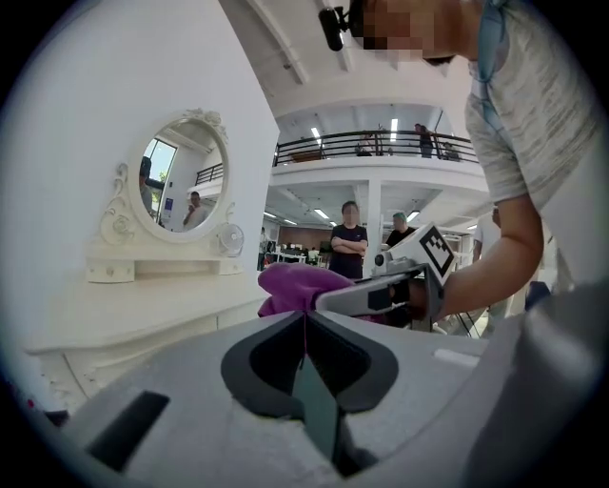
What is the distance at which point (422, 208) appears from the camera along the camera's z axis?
9.955ft

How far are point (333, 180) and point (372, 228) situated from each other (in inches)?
48.39

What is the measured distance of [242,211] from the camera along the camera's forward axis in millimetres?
882

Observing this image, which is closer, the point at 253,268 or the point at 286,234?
the point at 253,268

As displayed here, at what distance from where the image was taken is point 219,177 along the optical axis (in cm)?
73.2

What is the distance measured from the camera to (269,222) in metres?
4.78

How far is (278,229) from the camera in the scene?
5.01m

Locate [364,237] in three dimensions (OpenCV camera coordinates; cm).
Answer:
(60.8, -4.5, 138.9)

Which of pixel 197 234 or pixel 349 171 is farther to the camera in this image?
pixel 349 171

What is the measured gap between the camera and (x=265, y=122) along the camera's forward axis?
0.96 meters

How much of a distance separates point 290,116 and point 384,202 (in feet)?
11.91

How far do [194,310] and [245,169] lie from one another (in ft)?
2.87

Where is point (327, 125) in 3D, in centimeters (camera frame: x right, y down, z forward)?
(63.5, -323.8, 330.4)

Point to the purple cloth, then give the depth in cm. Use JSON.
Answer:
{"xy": [297, 287], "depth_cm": 13.2}

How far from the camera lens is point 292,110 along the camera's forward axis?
312.8 cm

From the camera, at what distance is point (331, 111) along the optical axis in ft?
9.50

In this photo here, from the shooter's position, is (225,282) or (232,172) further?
(232,172)

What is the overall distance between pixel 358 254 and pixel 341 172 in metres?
2.00
